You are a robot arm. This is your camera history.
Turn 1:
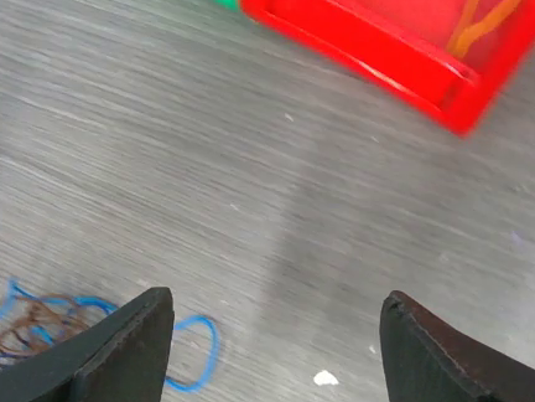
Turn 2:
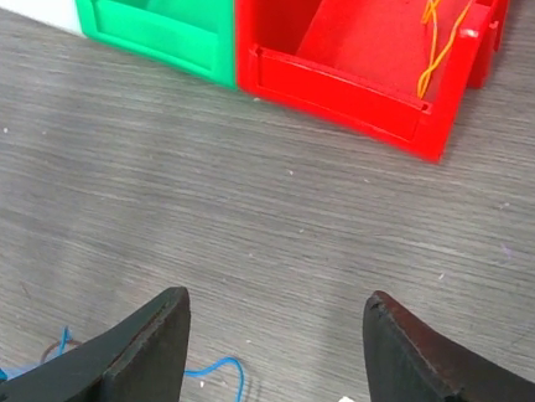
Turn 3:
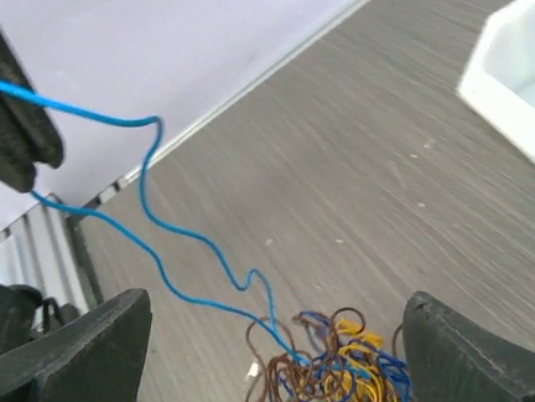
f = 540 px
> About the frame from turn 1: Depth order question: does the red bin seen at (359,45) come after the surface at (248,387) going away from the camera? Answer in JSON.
{"estimate": false}
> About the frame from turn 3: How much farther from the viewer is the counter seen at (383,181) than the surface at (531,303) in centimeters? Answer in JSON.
{"estimate_cm": 12.5}
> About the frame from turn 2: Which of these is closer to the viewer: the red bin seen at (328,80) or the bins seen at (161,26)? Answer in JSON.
{"estimate": "red bin"}
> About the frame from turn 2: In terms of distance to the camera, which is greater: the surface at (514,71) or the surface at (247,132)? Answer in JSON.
{"estimate": "surface at (247,132)"}
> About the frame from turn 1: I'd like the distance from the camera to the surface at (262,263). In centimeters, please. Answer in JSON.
{"estimate_cm": 27.1}
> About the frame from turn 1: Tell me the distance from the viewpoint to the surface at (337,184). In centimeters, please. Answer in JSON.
{"estimate_cm": 26.7}
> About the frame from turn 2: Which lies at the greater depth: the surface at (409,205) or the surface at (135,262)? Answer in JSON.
{"estimate": "surface at (135,262)"}
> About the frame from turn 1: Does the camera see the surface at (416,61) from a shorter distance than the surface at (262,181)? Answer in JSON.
{"estimate": true}
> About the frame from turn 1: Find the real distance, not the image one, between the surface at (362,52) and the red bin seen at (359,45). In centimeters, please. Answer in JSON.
{"estimate_cm": 0.3}
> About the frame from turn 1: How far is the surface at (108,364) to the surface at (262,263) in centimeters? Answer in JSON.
{"estimate_cm": 17.8}
